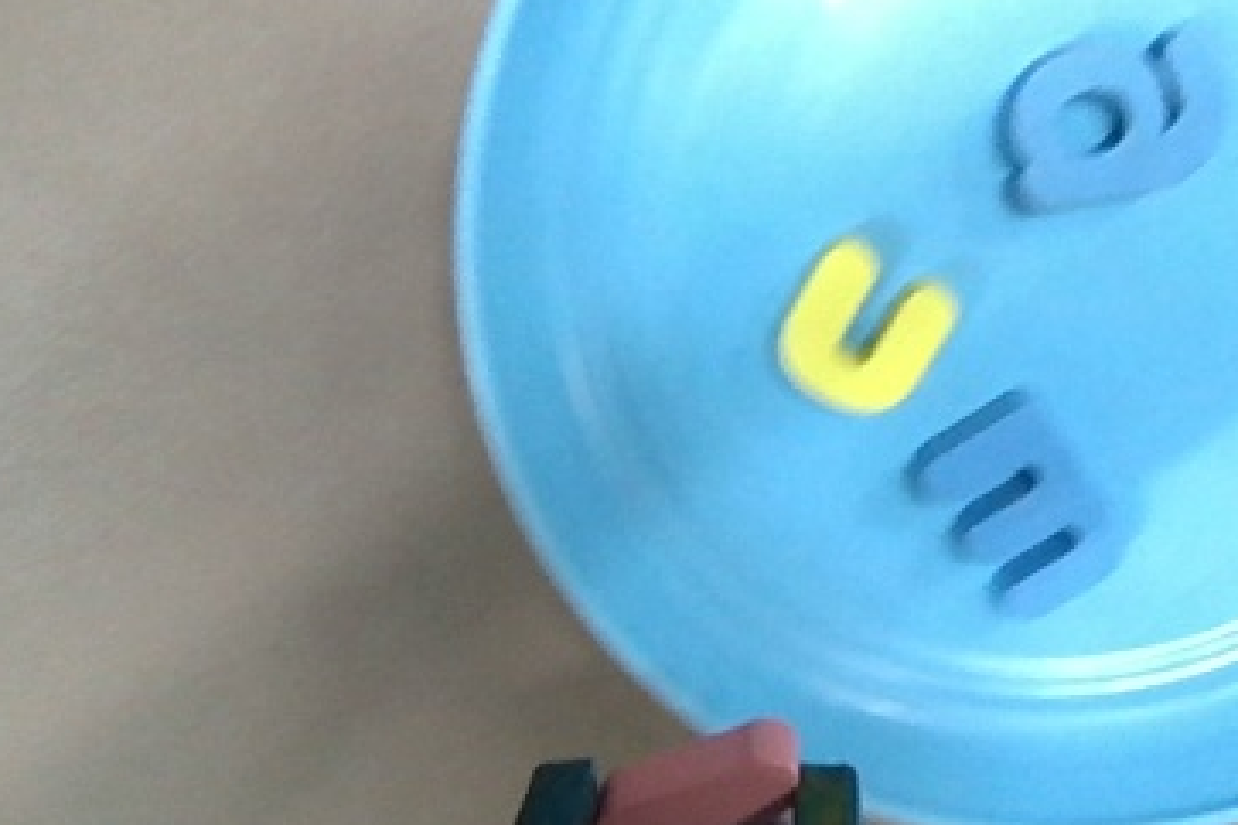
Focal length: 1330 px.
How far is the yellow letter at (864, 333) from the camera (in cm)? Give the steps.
True size ≈ 2.4 cm
Edge pixels: (795, 294), (925, 368)
Size in the image = sqrt((925 - 795)^2 + (368 - 294)^2) = 150 px
Depth = focal length * true size / size in the image = 1330 * 2.4 / 150 = 21.3 cm
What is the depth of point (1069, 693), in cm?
23.1
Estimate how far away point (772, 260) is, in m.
0.21
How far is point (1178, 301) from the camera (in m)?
0.21
